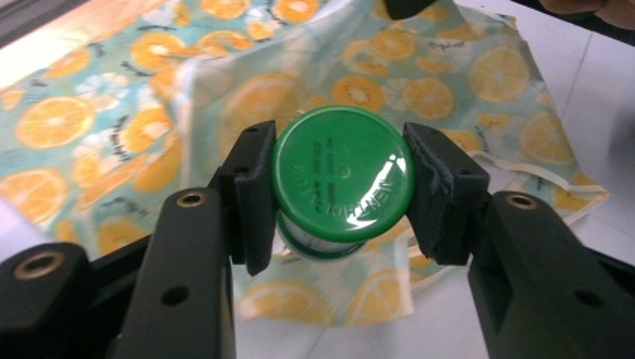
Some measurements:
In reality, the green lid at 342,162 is 3.5 cm wide.
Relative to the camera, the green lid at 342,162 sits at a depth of 8.1 cm.
